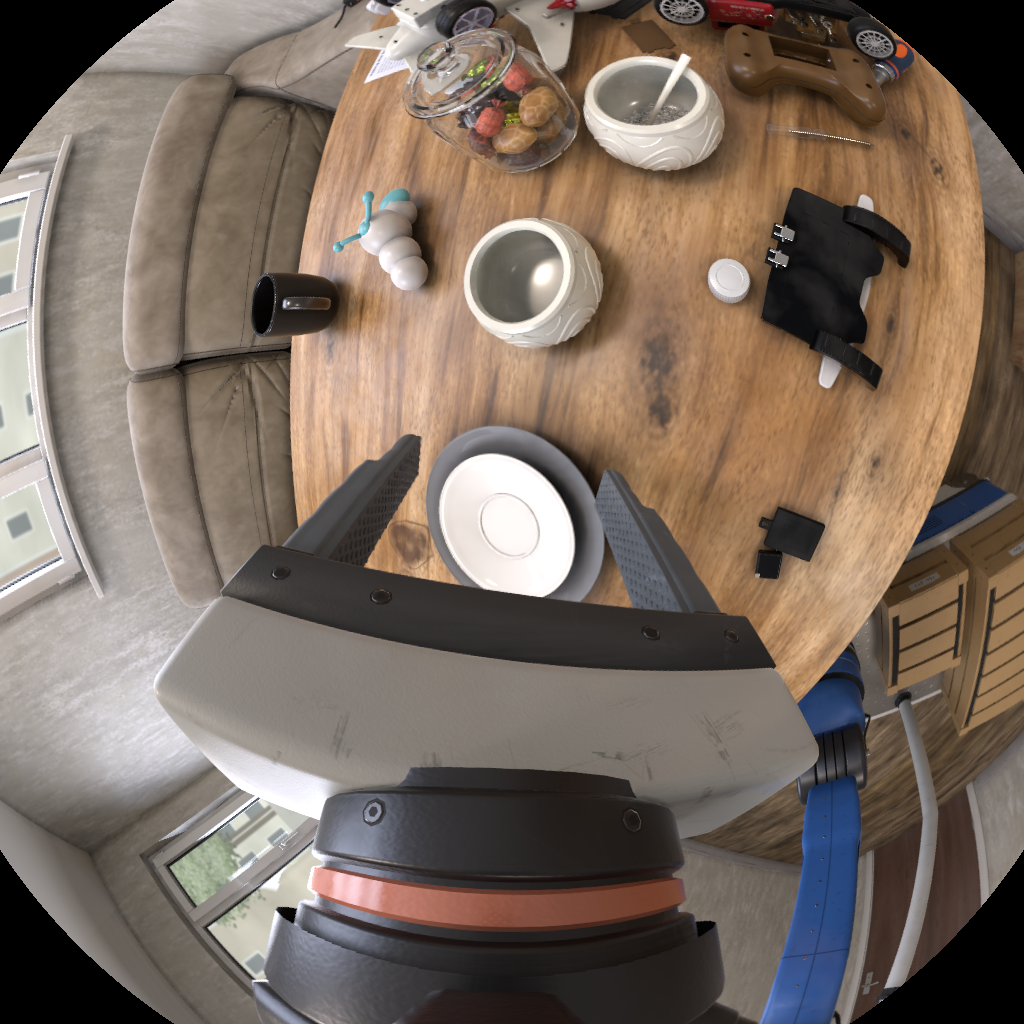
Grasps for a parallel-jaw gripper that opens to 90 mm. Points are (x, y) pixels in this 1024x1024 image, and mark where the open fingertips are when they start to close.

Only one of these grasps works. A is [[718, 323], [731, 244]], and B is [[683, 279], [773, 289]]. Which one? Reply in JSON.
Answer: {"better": "A", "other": "blocked"}

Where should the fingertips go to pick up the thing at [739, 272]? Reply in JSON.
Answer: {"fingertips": [[702, 296], [751, 269]]}

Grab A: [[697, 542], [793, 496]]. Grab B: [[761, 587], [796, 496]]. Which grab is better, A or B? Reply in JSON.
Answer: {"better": "B", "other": "slips"}

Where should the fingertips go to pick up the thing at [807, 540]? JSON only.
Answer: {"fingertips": [[740, 564], [834, 522]]}

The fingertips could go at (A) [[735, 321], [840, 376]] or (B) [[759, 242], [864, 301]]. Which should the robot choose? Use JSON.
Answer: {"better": "B", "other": "finger_hits_object"}

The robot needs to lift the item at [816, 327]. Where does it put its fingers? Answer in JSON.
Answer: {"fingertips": [[758, 243], [864, 298]]}

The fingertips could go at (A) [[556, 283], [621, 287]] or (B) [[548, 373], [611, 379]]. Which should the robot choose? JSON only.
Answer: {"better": "A", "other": "misses"}

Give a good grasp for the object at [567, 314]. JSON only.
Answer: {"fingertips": [[507, 354], [528, 311]]}

